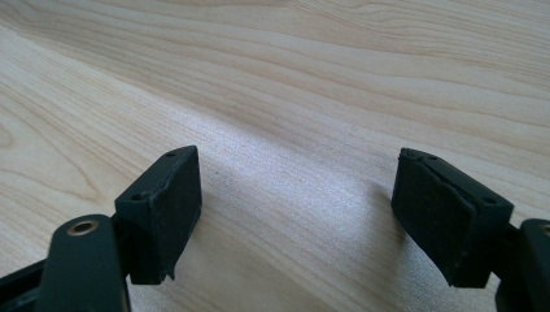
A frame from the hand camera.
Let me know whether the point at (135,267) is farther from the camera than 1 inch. Yes
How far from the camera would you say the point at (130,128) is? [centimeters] Its depth is about 12.0 centimeters.
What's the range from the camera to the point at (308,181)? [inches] Roughly 4.3 inches.
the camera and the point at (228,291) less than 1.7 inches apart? No
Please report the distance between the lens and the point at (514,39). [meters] It's 0.146 meters away.
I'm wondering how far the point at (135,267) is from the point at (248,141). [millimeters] Straight line: 64 millimeters.
